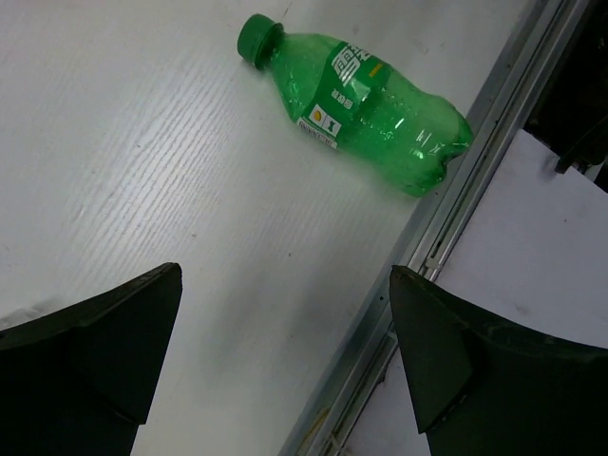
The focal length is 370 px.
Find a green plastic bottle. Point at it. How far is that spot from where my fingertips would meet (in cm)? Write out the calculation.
Where the fingertips would meet: at (283, 273), depth ≈ 14.9 cm
Green plastic bottle: at (345, 95), depth ≈ 21.6 cm
Forward = object depth - fingertip depth = 21.6 - 14.9 = 6.7 cm
Right of the fingertips ≈ 3.3 cm
Down from the fingertips ≈ -9.6 cm
Total distance = √(forward² + right² + down²) = √(6.7² + 3.3² + (-9.6)²) = 12.2 cm
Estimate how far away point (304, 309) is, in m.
0.277
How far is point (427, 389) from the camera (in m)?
0.106
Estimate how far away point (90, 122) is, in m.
0.249
